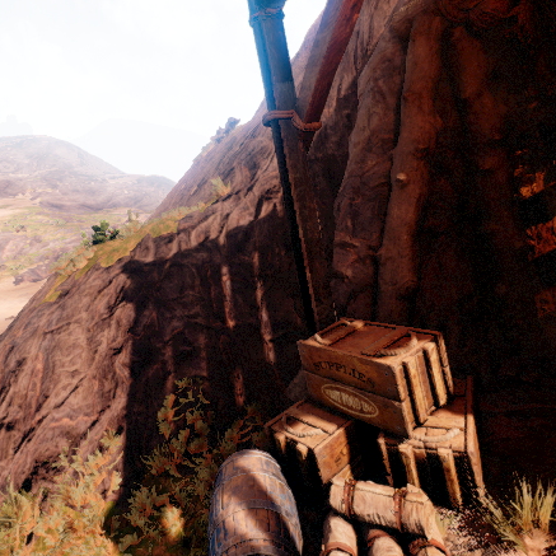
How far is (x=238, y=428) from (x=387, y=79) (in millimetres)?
4624

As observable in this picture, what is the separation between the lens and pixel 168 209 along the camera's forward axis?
1134 cm

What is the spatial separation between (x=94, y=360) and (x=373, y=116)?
4.78 m

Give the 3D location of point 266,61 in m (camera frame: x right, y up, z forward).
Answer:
(-0.11, 2.00, 3.53)

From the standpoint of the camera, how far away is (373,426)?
3.97 m

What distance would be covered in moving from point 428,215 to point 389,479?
110 inches

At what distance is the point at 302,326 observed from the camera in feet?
18.6

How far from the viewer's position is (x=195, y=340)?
17.7 feet

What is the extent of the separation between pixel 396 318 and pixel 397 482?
151 centimetres

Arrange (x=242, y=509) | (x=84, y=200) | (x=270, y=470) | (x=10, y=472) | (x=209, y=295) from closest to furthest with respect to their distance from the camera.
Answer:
(x=242, y=509) → (x=270, y=470) → (x=10, y=472) → (x=209, y=295) → (x=84, y=200)

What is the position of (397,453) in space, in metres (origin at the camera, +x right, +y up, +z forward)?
(0.90, -1.33, 3.49)

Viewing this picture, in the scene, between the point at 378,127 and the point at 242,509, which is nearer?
the point at 242,509

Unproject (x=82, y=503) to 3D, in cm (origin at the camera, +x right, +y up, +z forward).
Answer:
(-204, -229, 431)

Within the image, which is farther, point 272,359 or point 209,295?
point 209,295

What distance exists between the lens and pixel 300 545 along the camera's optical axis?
3279 millimetres

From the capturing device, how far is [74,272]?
6484 millimetres

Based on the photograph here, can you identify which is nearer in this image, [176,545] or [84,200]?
[176,545]

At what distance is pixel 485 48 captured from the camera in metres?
5.12

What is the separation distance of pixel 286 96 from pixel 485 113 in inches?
99.1

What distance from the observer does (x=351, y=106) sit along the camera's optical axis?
21.8 ft

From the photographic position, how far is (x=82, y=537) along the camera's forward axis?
4147mm

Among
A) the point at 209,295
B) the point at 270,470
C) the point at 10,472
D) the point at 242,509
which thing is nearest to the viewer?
the point at 242,509

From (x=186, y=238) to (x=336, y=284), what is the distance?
2.58m
